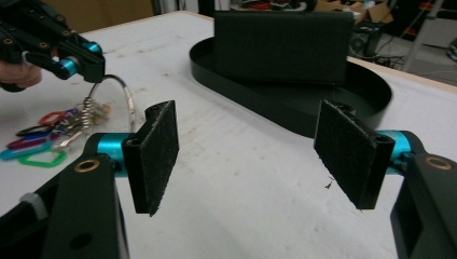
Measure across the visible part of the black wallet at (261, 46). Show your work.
Real size ≈ 18.1 cm
Edges: (213, 46), (347, 48)
Apparent size = √((347 - 213)² + (48 - 46)²) = 134 px
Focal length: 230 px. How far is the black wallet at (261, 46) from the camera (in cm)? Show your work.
Distance from the camera = focal length × real size / apparent size = 230 × 18.1 / 134 = 31.1 cm
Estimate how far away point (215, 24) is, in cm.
32.7
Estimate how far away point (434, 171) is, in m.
0.07
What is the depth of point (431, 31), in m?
1.36
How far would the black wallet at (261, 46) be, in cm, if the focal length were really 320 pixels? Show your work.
Distance from the camera = focal length × real size / apparent size = 320 × 18.1 / 134 = 43.2 cm
